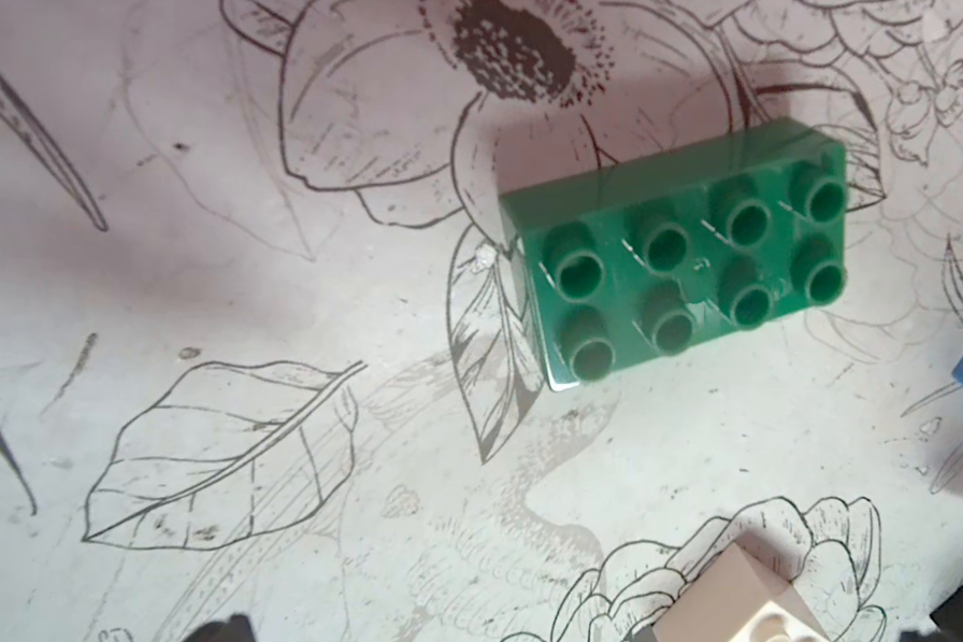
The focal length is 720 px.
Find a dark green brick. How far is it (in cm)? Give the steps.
Position in the image: (666, 252)
Opposite edges: (530, 291), (846, 206)
Size in the image = sqrt((846 - 530)^2 + (291 - 206)^2) = 327 px
Real size: about 6.0 cm
Distance from the camera = focal length * real size / size in the image = 720 * 6.0 / 327 = 13.2 cm
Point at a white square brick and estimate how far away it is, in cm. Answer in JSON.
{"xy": [738, 632], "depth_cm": 17.7}
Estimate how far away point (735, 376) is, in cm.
17.2
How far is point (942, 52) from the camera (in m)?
0.156
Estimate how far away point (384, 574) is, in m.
0.162
